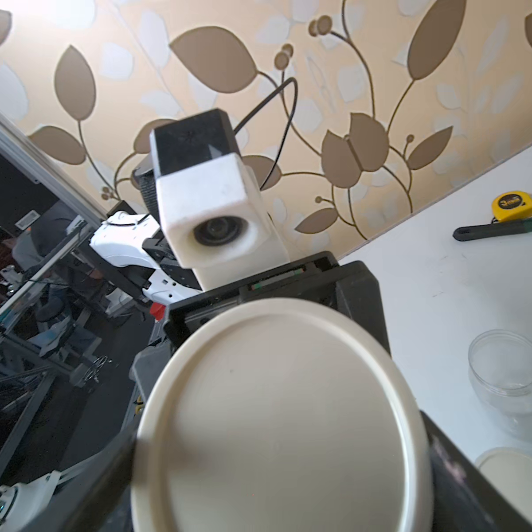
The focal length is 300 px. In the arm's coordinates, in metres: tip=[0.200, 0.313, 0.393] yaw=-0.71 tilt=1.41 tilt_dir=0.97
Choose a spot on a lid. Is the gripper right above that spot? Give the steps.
Lid: at (522, 477)
Where the gripper would land: (278, 430)
Offset right in the image ≈ 0.069 m
Offset up in the image ≈ 0.064 m (measured parallel to the ground, though from here the point appears below the landing spot)
Image right, in the arm's axes = (cos(yaw), sin(yaw)) = (cos(-0.71), sin(-0.71)) = (0.758, -0.652)
Image up, in the arm's axes = (-sin(yaw), cos(yaw)) = (0.652, 0.758)
Move = offset right * image right + offset up * image up = 0.069 * (0.758, -0.652) + 0.064 * (0.652, 0.758) = (0.094, 0.004) m
Goal = tip + move = (0.200, 0.313) + (0.094, 0.004) = (0.294, 0.317) m
Distance to move = sqrt(0.094^2 + 0.004^2) = 0.094 m
Lined up (within 0.02 m)? 0.094 >= 0.02, so no
